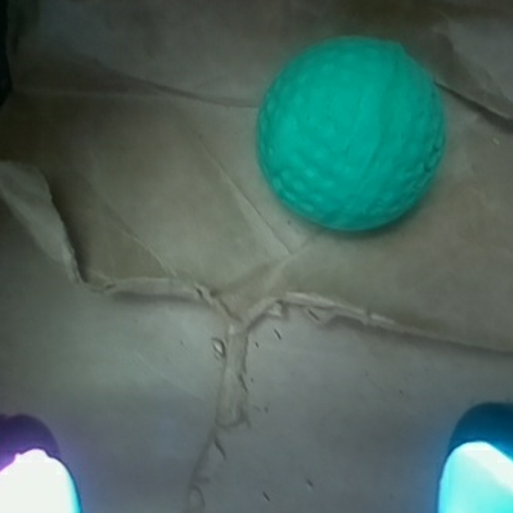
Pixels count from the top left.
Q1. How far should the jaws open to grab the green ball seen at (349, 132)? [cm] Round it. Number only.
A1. 4

